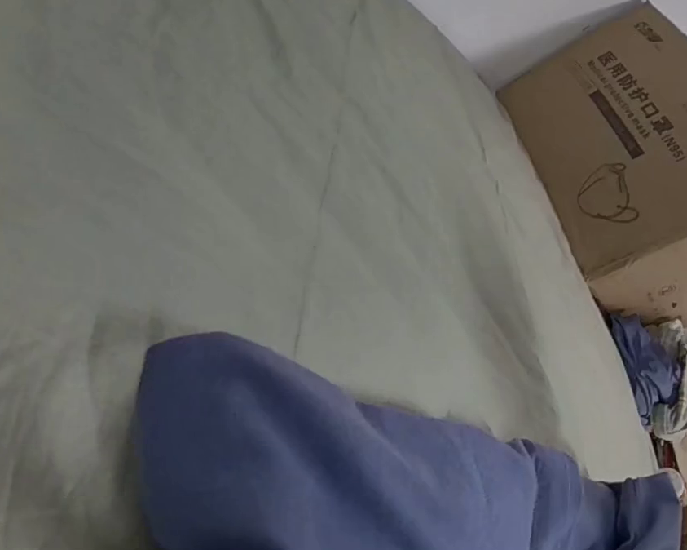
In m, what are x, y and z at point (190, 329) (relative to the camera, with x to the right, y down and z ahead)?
(-0.043, 0.014, 0.124)

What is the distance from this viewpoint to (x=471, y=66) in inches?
43.23

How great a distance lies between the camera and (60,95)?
13.1 cm

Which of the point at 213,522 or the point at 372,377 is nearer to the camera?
the point at 213,522

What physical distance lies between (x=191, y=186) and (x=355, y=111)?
6.86 inches

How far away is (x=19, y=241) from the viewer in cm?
9.8

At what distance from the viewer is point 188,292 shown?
5.12 inches

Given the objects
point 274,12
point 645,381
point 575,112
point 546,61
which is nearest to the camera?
point 274,12

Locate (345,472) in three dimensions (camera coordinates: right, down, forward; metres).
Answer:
(0.001, 0.049, 0.108)

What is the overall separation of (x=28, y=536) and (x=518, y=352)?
1.027ft

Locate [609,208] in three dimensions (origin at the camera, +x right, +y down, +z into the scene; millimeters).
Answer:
(509, -153, 814)

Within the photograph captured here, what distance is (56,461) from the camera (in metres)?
0.080

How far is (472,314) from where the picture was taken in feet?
0.912

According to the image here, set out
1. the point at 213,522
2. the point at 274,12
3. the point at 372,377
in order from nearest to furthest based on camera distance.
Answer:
the point at 213,522 < the point at 372,377 < the point at 274,12

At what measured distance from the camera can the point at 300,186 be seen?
203 mm

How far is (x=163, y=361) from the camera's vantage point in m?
0.107

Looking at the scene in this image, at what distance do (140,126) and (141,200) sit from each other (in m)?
0.035

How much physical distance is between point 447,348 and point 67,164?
0.190m

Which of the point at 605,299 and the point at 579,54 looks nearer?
the point at 605,299

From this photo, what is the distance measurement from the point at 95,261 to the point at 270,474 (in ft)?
0.238

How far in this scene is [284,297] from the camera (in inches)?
6.28

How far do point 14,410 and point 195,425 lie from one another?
0.139ft

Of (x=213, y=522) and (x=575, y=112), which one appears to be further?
(x=575, y=112)
